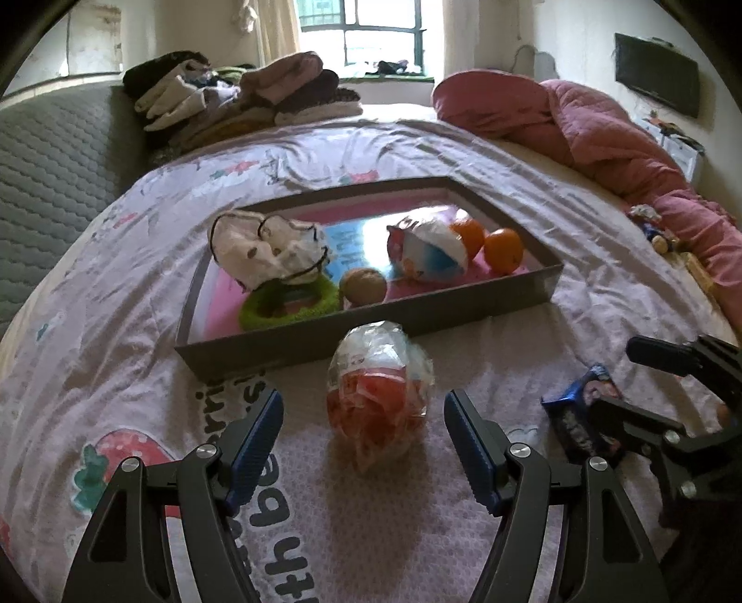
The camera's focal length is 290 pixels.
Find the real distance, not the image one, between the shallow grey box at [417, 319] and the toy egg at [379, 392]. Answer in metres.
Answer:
approximately 0.083 metres
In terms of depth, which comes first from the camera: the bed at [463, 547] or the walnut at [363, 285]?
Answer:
the bed
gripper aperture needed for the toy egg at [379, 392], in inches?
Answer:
approximately 2.2 inches
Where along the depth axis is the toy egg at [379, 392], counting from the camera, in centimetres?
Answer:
approximately 11.2 centimetres
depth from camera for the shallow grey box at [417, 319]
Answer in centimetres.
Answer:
approximately 18.5 centimetres
